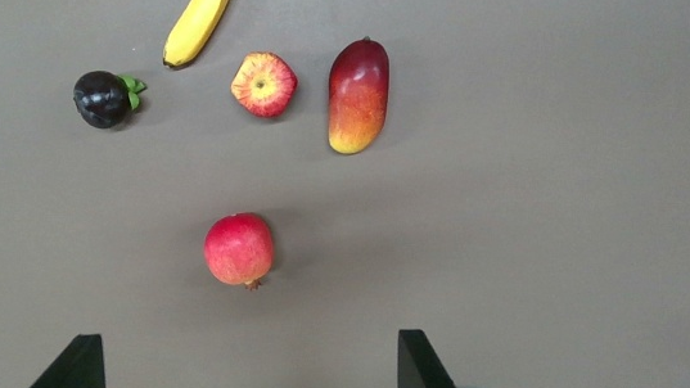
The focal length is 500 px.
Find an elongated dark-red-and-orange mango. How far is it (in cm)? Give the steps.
Location: (359, 93)
Opposite edges: (358, 40), (358, 152)
Span in the image = 152 - 40 = 112 px
Actual span ≈ 11.7 cm
Depth = focal length × actual span / span in the image = 500 × 11.7 / 112 = 52.2 cm
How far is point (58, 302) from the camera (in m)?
0.615
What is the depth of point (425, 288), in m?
0.598
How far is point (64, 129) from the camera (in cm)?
57.6
